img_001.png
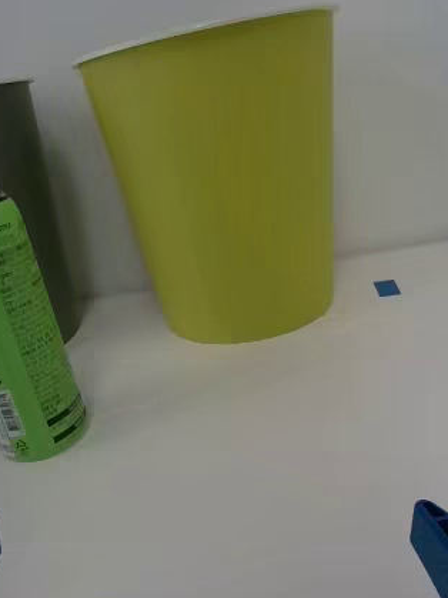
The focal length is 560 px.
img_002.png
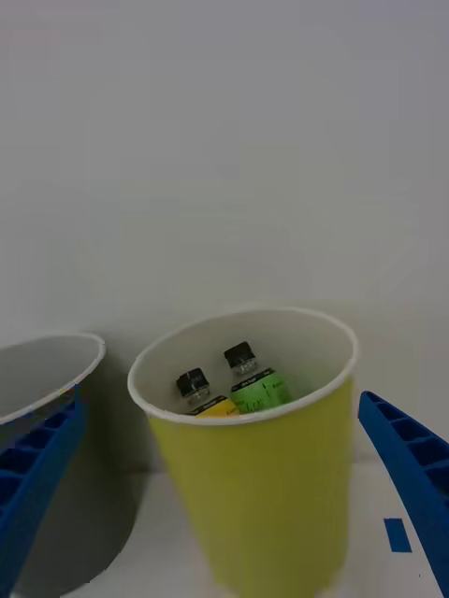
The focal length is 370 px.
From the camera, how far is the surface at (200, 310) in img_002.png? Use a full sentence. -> Along the camera's viewing axis, the surface at (200, 310) in img_002.png is 43.7 centimetres out.
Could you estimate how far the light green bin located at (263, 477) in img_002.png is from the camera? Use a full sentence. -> The camera is separated from the light green bin located at (263, 477) in img_002.png by 27.3 centimetres.
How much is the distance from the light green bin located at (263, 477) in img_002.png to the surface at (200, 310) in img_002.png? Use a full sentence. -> The segment joining the light green bin located at (263, 477) in img_002.png and the surface at (200, 310) in img_002.png has a length of 21.1 centimetres.
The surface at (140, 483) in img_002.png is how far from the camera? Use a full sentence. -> Seen from the camera, the surface at (140, 483) in img_002.png lies at a depth of 52.2 centimetres.
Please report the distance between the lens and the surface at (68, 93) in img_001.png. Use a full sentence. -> The camera is separated from the surface at (68, 93) in img_001.png by 57.1 centimetres.
